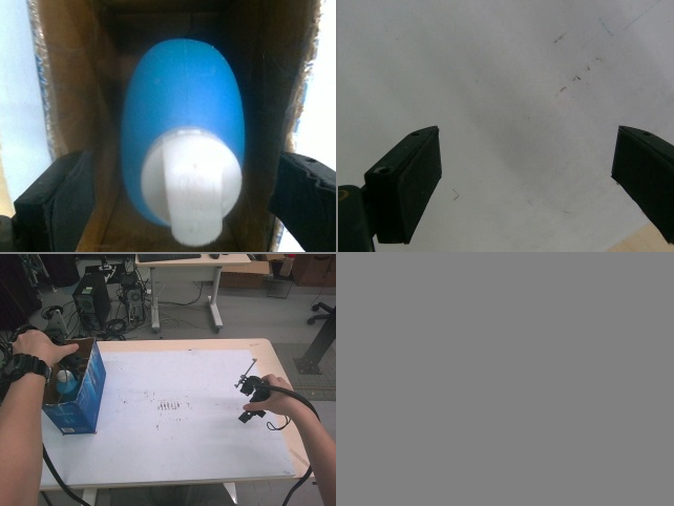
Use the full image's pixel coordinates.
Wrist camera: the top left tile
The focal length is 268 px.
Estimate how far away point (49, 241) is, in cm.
6.6
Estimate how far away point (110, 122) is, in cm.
20.0
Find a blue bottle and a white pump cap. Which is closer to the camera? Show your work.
Blue bottle: pixel (184, 105), depth ≈ 10.0 cm
White pump cap: pixel (192, 185), depth ≈ 7.8 cm
Comparison: 7.8 < 10.0
Closer to the camera: white pump cap
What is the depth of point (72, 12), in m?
0.125
